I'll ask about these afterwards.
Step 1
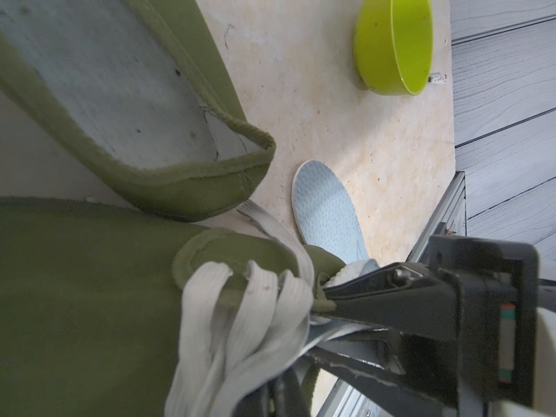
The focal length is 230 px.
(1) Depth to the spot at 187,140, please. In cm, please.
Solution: 14.1 cm
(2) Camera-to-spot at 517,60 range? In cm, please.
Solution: 53.2 cm
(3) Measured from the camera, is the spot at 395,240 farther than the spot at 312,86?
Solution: yes
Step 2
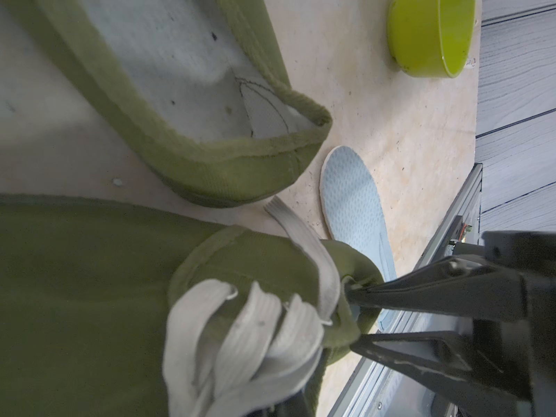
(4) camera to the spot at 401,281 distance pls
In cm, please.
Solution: 14.8 cm
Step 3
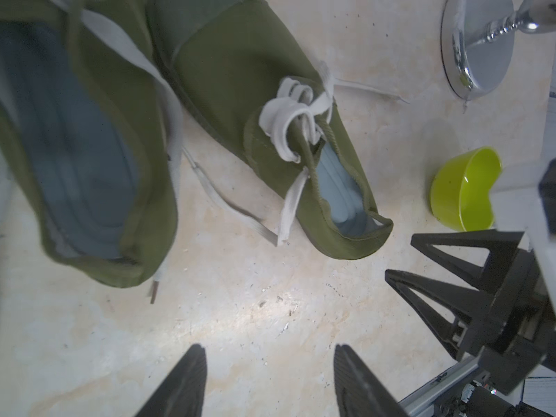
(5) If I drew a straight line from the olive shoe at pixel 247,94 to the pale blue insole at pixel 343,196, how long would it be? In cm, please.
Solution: 11.8 cm
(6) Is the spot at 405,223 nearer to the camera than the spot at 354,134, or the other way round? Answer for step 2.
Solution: the spot at 354,134
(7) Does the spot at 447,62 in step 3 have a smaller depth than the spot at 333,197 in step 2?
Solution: no
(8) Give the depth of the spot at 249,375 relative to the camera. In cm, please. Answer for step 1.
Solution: 7.0 cm
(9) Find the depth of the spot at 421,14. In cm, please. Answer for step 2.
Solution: 21.2 cm
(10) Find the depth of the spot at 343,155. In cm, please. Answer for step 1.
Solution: 26.7 cm
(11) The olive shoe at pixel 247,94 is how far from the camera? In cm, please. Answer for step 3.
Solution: 16.5 cm
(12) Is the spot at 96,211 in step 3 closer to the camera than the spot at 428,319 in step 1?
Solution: no
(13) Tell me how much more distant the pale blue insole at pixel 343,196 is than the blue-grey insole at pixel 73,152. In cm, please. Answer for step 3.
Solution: 8.4 cm
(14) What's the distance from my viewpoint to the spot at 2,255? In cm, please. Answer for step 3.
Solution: 13.8 cm
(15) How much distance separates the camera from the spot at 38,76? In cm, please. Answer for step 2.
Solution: 8.0 cm
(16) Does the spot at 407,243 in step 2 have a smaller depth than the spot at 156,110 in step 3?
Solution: no
